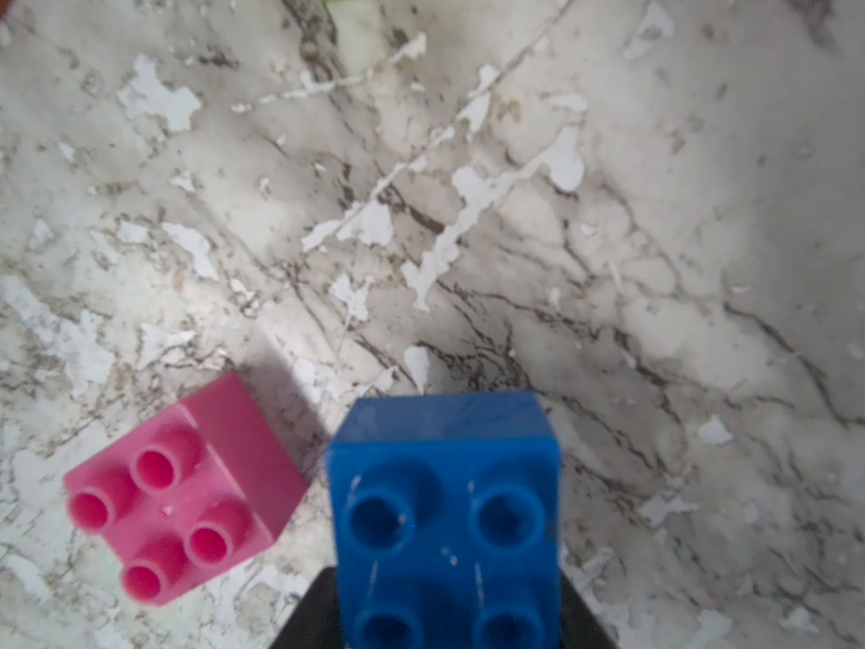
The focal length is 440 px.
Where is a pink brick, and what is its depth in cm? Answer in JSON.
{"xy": [190, 495], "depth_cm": 8.5}
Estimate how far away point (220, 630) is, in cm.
11.5
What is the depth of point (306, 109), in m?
0.088
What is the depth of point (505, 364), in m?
0.096
